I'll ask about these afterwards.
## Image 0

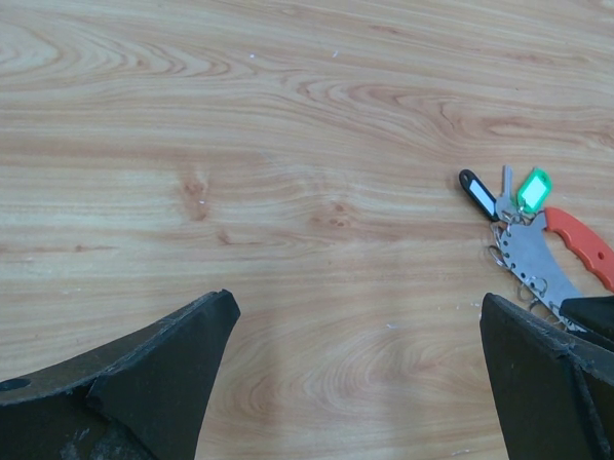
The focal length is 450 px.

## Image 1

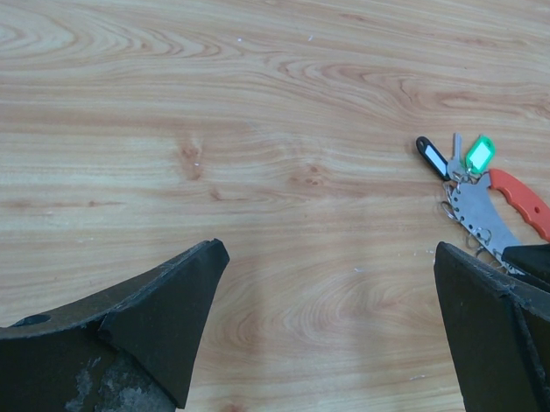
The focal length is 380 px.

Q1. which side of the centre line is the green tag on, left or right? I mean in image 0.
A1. right

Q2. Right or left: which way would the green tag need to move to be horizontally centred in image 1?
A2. left

